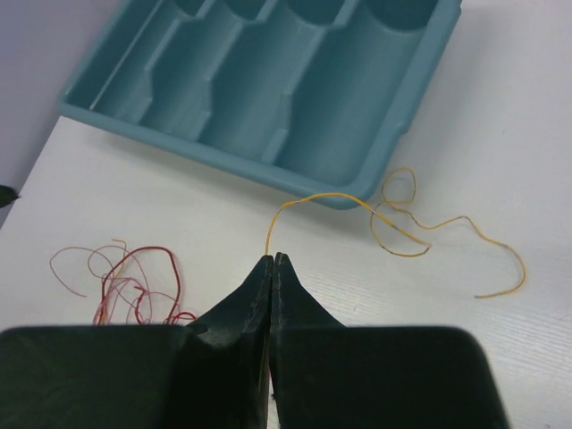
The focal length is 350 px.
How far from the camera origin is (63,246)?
536 mm

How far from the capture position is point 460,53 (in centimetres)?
40.3

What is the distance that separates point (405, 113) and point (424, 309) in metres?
0.17

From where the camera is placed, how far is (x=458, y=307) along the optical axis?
1.017 ft

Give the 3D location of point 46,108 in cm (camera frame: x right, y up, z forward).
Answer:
(-47.9, 21.6, 69.3)

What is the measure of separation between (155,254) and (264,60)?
303mm

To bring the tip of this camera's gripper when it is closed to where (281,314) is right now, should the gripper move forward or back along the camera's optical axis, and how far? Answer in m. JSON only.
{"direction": "back", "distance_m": 0.066}

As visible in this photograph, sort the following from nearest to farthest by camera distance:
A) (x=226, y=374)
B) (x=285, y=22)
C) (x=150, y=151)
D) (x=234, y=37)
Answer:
(x=226, y=374) → (x=234, y=37) → (x=285, y=22) → (x=150, y=151)

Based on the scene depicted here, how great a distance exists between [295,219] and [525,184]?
0.753ft

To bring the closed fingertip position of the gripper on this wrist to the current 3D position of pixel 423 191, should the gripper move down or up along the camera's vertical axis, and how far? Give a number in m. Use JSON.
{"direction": "up", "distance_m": 0.045}

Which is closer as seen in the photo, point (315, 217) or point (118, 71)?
point (315, 217)

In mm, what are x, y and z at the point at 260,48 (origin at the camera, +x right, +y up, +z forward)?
(-38, 233, 485)

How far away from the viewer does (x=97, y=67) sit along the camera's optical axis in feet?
1.81

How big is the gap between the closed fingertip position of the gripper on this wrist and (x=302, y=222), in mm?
251

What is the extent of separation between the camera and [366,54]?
44.0cm

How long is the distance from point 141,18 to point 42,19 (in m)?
0.24

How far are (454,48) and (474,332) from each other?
31.6 cm

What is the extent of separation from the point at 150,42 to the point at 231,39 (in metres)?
0.22

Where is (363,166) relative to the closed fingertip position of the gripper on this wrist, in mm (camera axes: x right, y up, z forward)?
(68, 61, 146)

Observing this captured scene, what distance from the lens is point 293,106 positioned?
1.278ft

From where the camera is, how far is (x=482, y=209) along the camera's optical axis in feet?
1.09

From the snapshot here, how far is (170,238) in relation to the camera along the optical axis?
1.517 ft

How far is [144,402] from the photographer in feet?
0.10

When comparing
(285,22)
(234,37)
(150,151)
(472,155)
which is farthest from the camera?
(150,151)

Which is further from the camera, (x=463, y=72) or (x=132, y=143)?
(x=132, y=143)

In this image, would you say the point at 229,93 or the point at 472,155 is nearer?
the point at 472,155

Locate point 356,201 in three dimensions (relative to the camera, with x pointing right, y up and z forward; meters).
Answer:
(0.056, 0.013, 0.290)
